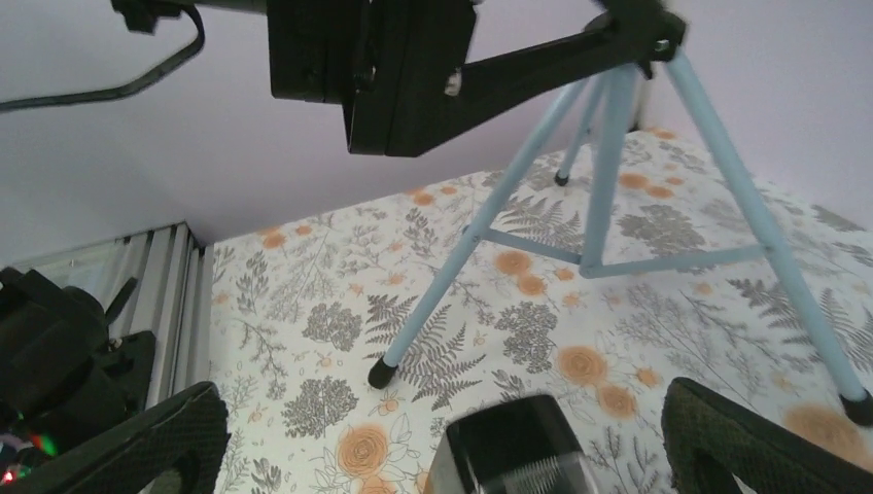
Would a 8.8 cm advance of the TCP along its approach vector fall short of the stand leg at (383, 371)?

yes

State whether the stand leg at (383, 371) appears left or right of the gripper.

Left.

Move the end effector until it points at the metronome at (508, 450) — how far in each direction, sideways and vertical in centimetres?

That's 1.8 cm right and 3.8 cm down.

fingertips to the metronome at (508, 450), forward component along the gripper's pointing direction only in centimetres?

Approx. 2.2 cm.

